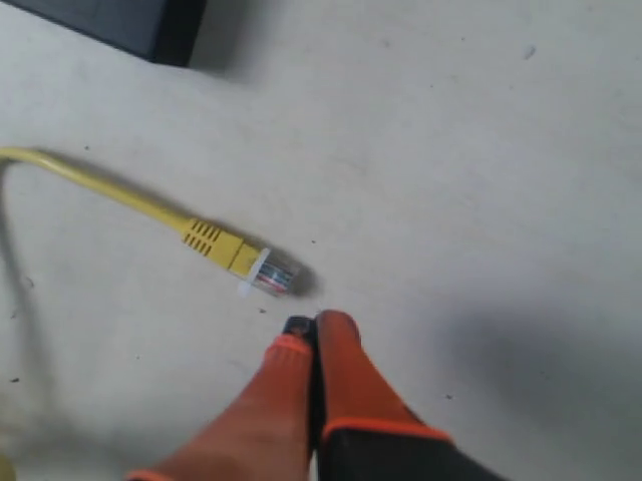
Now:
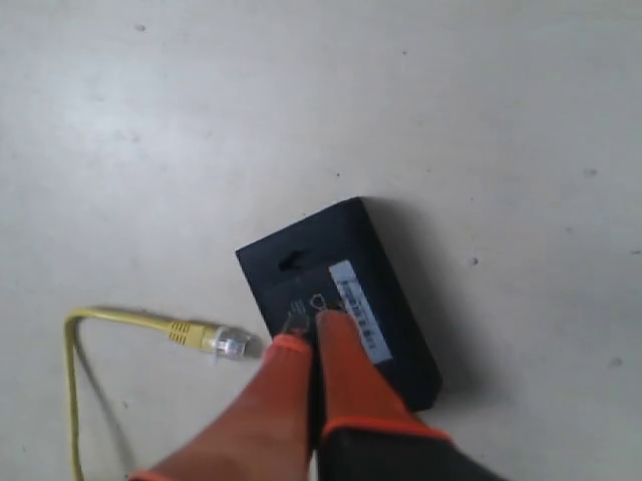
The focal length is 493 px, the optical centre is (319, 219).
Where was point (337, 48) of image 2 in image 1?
out of view
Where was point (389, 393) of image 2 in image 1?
on the gripper
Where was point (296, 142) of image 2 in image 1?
out of view
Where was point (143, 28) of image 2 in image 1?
out of view
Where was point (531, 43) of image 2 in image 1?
out of view
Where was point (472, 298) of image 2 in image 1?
[603, 188]
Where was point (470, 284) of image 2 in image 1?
[607, 170]
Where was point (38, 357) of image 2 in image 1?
out of view
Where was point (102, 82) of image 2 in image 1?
out of view
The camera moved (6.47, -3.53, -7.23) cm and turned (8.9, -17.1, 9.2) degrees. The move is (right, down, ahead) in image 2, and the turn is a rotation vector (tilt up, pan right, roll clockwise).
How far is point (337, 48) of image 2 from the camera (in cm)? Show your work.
Same point in image 1: out of view, so can't triangulate
Depth by eye ~ 20.0 cm
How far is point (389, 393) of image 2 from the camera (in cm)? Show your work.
Same point in image 1: it moves with the camera, so can't triangulate
Depth by eye ~ 8.2 cm
